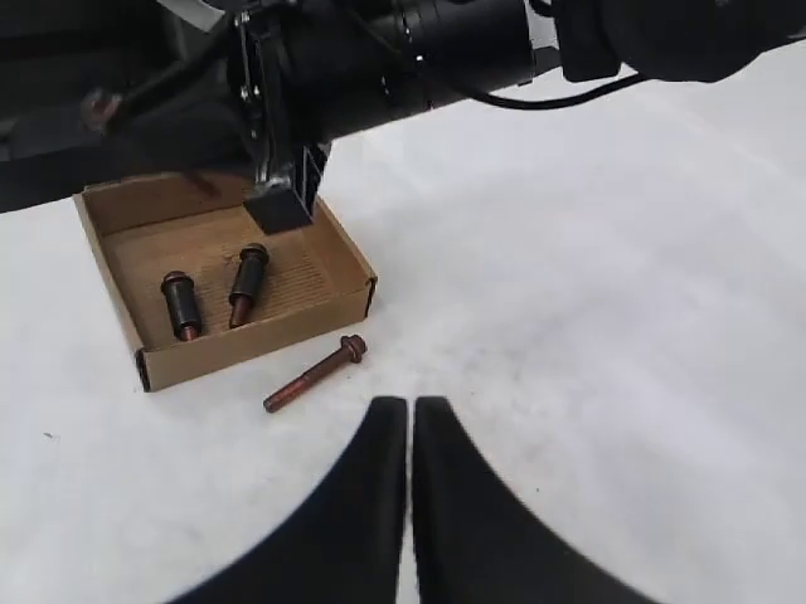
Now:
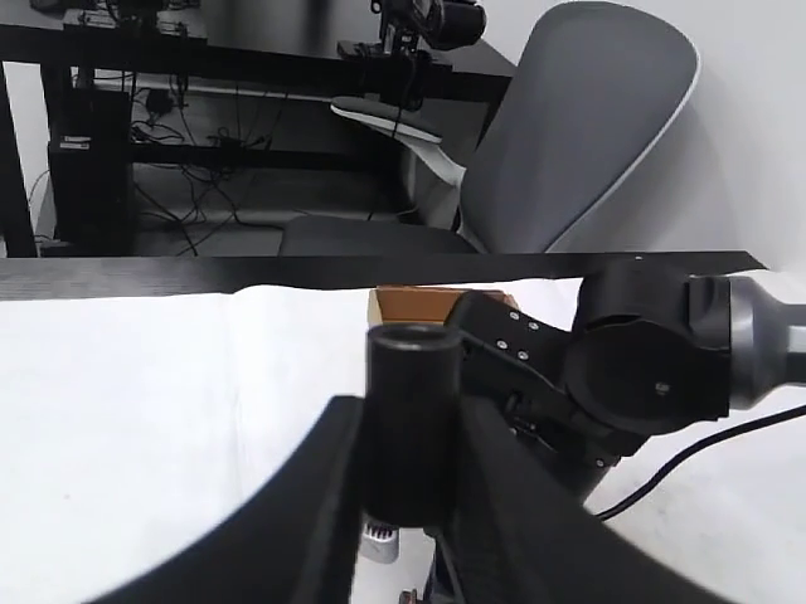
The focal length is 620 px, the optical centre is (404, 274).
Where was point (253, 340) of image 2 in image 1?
out of view
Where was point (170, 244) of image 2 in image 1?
out of view
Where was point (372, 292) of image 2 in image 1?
[78, 200]
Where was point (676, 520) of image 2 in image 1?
[534, 381]
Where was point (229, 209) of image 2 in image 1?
out of view
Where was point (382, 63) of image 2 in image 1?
out of view
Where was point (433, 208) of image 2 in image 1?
hidden
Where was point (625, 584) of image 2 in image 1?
on the gripper
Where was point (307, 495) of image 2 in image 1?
on the gripper
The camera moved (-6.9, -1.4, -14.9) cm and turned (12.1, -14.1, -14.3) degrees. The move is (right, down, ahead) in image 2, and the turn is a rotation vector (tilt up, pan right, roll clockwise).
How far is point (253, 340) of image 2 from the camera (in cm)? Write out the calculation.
In image 1: out of view, so can't triangulate
Estimated depth ≈ 58.0 cm
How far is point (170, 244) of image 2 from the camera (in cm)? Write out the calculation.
In image 1: out of view, so can't triangulate
Estimated depth ≈ 183.0 cm
